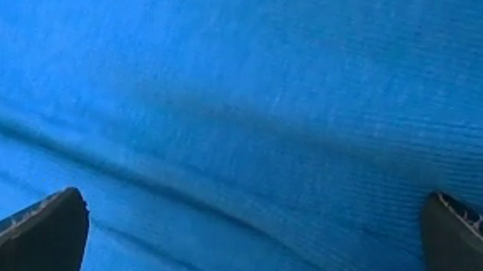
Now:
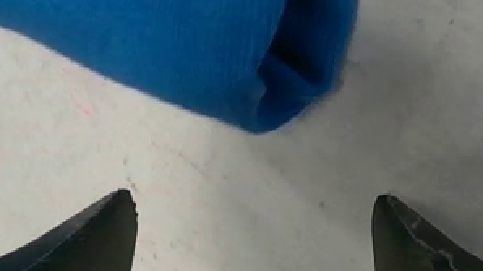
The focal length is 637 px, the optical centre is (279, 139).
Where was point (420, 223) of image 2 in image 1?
on the gripper
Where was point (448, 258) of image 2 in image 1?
on the gripper
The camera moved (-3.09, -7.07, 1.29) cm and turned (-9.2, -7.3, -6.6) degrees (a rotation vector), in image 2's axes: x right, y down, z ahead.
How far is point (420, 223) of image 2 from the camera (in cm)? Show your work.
Same point in image 1: it moves with the camera, so can't triangulate
Estimated depth ~ 12.2 cm
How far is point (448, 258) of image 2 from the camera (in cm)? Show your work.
Same point in image 1: it moves with the camera, so can't triangulate
Estimated depth ~ 10.2 cm
